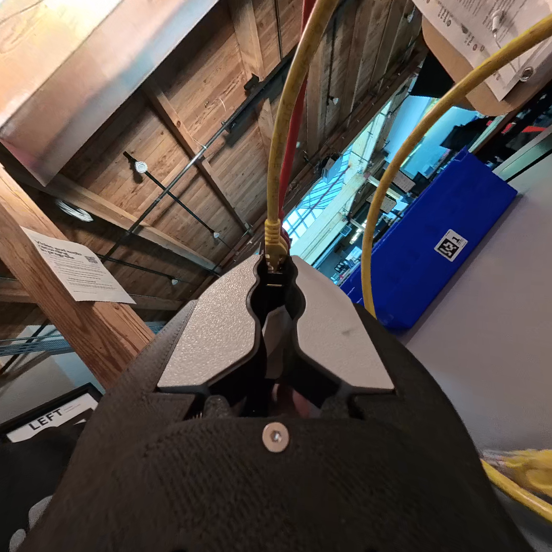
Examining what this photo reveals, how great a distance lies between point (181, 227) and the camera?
403.2cm

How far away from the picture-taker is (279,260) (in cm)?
12.7

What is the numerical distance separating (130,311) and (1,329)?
10.587ft

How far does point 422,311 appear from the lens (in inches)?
12.44

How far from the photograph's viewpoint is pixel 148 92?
2.166 metres

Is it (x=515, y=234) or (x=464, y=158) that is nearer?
(x=515, y=234)

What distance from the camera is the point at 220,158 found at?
143.66 inches

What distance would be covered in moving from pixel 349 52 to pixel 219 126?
3277mm

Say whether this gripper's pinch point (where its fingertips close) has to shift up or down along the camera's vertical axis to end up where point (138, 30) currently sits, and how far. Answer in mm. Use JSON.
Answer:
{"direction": "up", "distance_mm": 1339}

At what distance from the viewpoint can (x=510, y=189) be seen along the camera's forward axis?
13.37 inches

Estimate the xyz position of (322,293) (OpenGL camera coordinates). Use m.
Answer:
(0.020, -0.008, -0.099)

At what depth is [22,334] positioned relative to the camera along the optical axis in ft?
9.675

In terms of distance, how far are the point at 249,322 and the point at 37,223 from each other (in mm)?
1457

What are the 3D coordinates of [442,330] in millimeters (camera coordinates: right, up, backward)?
(175, -57, -243)

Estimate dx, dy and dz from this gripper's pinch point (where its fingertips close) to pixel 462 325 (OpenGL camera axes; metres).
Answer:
(0.177, -0.055, -0.075)

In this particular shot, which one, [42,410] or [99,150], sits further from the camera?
[99,150]

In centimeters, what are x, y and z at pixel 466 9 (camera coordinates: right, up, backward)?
(25.7, 36.0, -31.3)

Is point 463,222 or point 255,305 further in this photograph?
point 463,222

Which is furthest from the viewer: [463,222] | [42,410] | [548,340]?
[42,410]

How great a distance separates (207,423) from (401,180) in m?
3.498

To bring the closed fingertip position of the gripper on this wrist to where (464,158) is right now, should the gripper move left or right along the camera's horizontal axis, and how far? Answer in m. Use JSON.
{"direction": "right", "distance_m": 0.283}

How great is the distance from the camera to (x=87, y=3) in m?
1.299

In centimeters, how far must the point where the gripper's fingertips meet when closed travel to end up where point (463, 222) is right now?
33.7

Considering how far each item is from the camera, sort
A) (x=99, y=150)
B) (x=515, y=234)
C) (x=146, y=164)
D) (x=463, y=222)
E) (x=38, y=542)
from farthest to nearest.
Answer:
(x=146, y=164) > (x=99, y=150) > (x=463, y=222) > (x=515, y=234) > (x=38, y=542)

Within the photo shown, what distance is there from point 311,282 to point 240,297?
1.29 inches

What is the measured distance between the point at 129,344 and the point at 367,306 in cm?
93.1

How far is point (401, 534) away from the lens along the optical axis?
0.125ft
